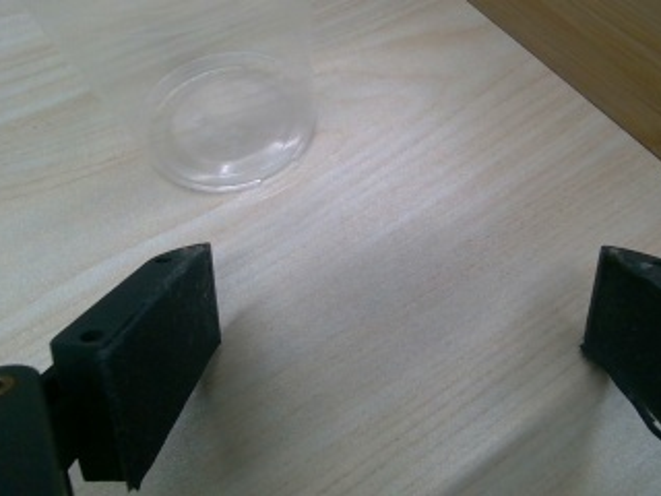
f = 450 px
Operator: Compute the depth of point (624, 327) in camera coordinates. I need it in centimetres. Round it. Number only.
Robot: 8
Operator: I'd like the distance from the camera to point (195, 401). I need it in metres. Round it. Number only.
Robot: 0.10
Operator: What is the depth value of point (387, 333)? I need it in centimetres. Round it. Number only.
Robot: 10
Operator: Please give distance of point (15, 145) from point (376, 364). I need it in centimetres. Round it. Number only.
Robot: 12
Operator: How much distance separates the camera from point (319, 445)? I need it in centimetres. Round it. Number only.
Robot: 9
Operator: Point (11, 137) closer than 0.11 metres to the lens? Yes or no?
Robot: No
